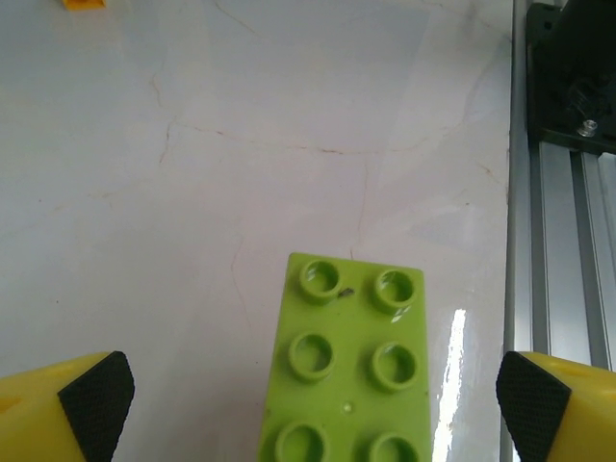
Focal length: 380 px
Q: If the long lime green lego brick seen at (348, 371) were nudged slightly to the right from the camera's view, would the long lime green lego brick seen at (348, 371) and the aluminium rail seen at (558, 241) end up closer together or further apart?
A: Closer together
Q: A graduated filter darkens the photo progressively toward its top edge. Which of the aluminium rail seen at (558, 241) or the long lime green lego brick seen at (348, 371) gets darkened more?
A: The aluminium rail
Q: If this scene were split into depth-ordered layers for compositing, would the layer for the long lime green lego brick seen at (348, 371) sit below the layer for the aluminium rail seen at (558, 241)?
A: No
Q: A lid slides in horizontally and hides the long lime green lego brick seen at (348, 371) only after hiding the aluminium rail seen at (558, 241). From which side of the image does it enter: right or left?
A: Right
